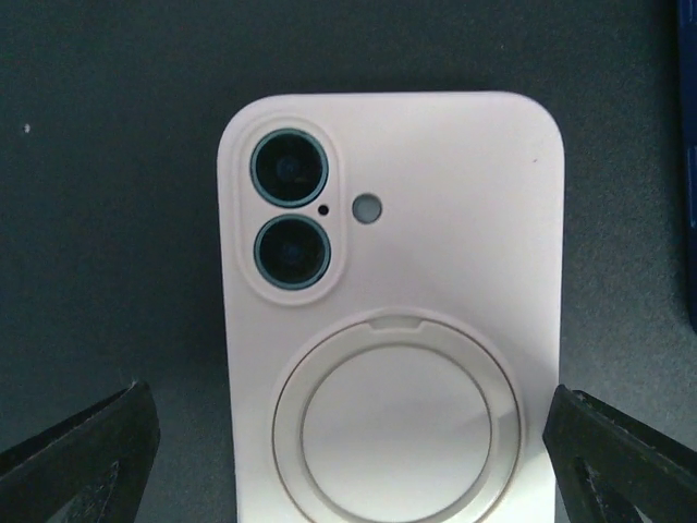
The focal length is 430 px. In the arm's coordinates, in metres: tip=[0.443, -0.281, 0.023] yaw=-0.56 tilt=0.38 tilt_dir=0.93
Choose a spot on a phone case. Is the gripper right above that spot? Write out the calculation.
Phone case: at (393, 384)
Where the gripper would land: (352, 411)
Gap right in the picture ≈ 0.009 m
Gap up in the picture ≈ 0.007 m
Picture right, in the arm's axes = (cos(yaw), sin(yaw)) = (cos(-0.56), sin(-0.56)) = (0.847, -0.531)
Picture up, in the arm's axes = (-sin(yaw), cos(yaw)) = (0.531, 0.847)
Move = gap right × picture right + gap up × picture up = 0.009 × (0.847, -0.531) + 0.007 × (0.531, 0.847) = (0.011, 0.001) m
Goal = tip + move = (0.443, -0.281) + (0.011, 0.001) = (0.454, -0.280) m
Distance to move = √(0.011² + 0.001²) = 0.011 m
Lined up (within 0.02 m)? 0.011 < 0.02, so yes
